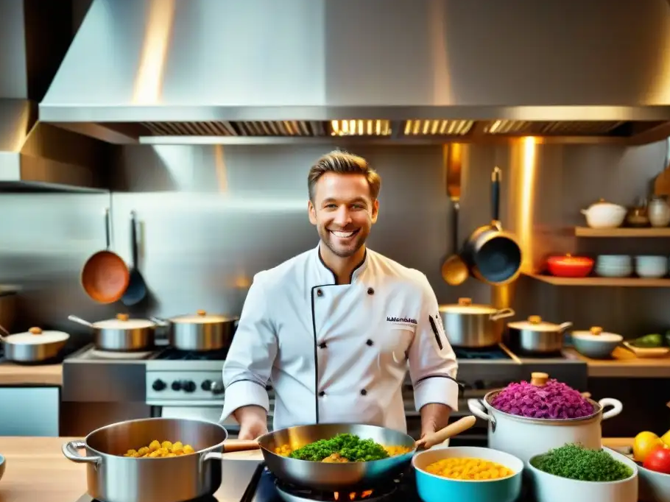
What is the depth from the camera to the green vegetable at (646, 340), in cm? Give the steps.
Edge pixels: (628, 342), (663, 340)
Actual size across the line of sight ≈ 18.3 cm
Apparent size = √((663 - 628)² + (342 - 340)²) = 35 px
Focal length ≈ 700 px
Depth = focal length × actual size / apparent size = 700 × 18.3 / 35 = 366.0 cm
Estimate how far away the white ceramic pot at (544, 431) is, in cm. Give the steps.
Edge pixels: (468, 401), (619, 413)
Actual size across the line of sight ≈ 36.4 cm
Apparent size = √((619 - 468)² + (413 - 401)²) = 151 px
Depth = focal length × actual size / apparent size = 700 × 36.4 / 151 = 168.7 cm
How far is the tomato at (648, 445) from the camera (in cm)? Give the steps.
Edge pixels: (634, 458), (660, 437)
Actual size across the line of sight ≈ 8.3 cm
Apparent size = √((660 - 634)² + (458 - 437)²) = 33 px
Depth = focal length × actual size / apparent size = 700 × 8.3 / 33 = 176.1 cm
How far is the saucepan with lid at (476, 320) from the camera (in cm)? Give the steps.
Edge pixels: (439, 313), (514, 313)
Actual size across the line of sight ≈ 36.8 cm
Apparent size = 514 - 439 = 75 px
Depth = focal length × actual size / apparent size = 700 × 36.8 / 75 = 343.5 cm
